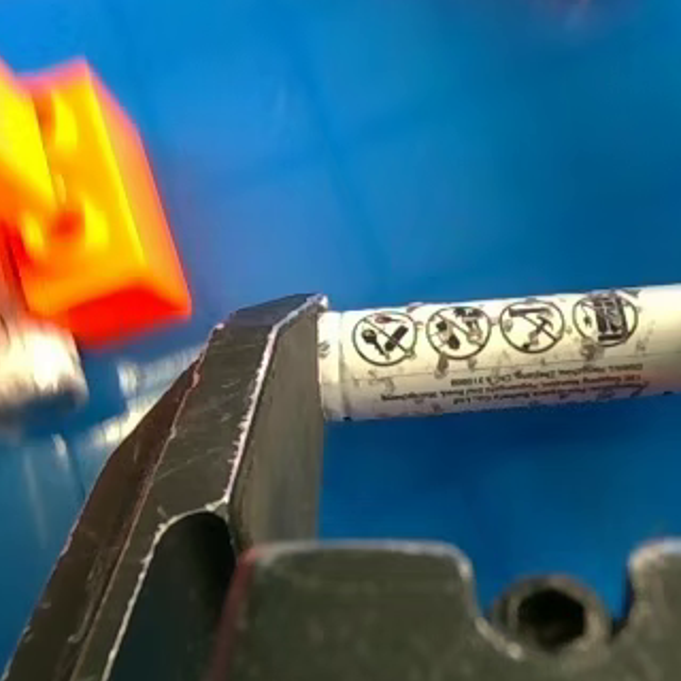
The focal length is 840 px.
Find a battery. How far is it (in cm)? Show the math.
Location: (609, 343)
Endpoints: (509, 299), (518, 405)
Size in the image = √((518 - 509)² + (405 - 299)²) = 106 px
True size ≈ 1.3 cm
Depth = focal length · true size / size in the image = 840 · 1.3 / 106 = 10.3 cm
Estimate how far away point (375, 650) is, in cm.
5.3
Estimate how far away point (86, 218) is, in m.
0.108
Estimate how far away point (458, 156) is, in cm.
12.9
